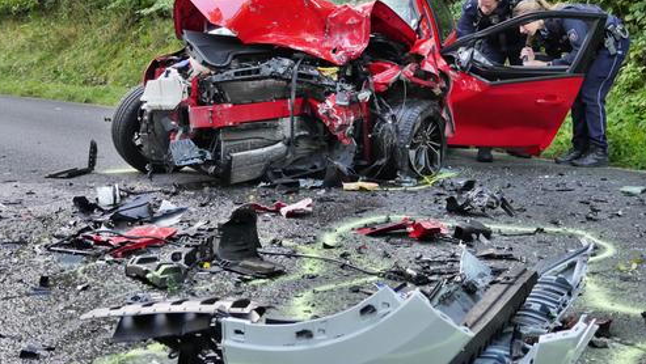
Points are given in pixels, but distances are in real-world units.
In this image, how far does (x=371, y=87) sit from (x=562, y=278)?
346 centimetres

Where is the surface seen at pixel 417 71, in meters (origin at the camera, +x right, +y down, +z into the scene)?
(0.79, -0.93, 6.43)

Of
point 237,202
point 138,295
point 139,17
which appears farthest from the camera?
point 139,17

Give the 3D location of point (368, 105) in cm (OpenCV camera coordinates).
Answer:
(38, -63, 634)

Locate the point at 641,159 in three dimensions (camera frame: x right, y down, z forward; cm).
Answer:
(298, -21, 711)

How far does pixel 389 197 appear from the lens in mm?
5733

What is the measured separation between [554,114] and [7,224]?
4.44m

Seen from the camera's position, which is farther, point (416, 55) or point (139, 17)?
point (139, 17)

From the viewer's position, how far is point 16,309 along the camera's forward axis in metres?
3.39

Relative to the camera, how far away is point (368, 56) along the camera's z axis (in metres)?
6.51

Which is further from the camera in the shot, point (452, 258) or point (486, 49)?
point (486, 49)

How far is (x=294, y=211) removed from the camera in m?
5.13

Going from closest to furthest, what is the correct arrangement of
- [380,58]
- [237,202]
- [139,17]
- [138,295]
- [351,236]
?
[138,295], [351,236], [237,202], [380,58], [139,17]

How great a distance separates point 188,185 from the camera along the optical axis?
626 centimetres

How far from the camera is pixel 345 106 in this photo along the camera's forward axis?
19.9 ft

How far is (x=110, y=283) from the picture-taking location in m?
3.71

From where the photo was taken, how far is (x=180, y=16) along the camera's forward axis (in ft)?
20.3

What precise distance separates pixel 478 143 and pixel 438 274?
3434 mm

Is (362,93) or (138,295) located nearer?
(138,295)

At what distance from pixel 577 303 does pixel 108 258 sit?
93.0 inches

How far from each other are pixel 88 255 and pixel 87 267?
0.68 feet

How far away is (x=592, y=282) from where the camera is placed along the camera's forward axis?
12.0 feet

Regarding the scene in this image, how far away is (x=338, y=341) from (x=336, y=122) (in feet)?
13.5
